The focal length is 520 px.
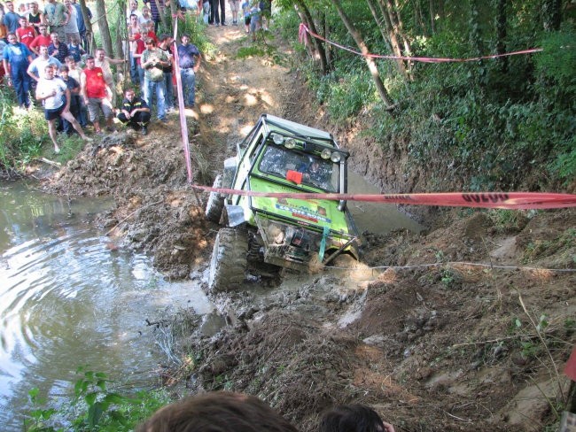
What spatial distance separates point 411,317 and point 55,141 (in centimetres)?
906

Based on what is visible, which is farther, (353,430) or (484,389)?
(484,389)

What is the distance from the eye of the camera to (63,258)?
753cm

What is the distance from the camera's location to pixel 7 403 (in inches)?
182

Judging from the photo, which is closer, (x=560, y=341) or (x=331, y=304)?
(x=560, y=341)

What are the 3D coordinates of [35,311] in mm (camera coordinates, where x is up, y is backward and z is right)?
(-1132, -6152, -2996)

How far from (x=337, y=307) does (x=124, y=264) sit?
133 inches

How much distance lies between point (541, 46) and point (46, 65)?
29.5 ft

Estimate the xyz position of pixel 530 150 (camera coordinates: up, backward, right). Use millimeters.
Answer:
(886, -7039, 3295)

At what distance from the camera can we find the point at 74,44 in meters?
12.3

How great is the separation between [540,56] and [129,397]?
5.98m

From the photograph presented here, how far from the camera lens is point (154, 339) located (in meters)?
5.62

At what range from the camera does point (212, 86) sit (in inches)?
591

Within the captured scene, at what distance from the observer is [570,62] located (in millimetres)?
5848

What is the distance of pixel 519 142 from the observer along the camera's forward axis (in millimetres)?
7117

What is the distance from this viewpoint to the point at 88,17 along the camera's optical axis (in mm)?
12297

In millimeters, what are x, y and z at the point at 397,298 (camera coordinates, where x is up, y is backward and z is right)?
(-808, -5047, 1067)

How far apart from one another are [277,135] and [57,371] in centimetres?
395

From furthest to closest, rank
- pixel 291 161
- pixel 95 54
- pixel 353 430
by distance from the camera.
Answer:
1. pixel 95 54
2. pixel 291 161
3. pixel 353 430

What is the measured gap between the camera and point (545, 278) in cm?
475

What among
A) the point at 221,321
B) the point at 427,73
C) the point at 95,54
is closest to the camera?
the point at 221,321

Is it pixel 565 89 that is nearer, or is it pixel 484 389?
pixel 484 389

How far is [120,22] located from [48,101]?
383cm
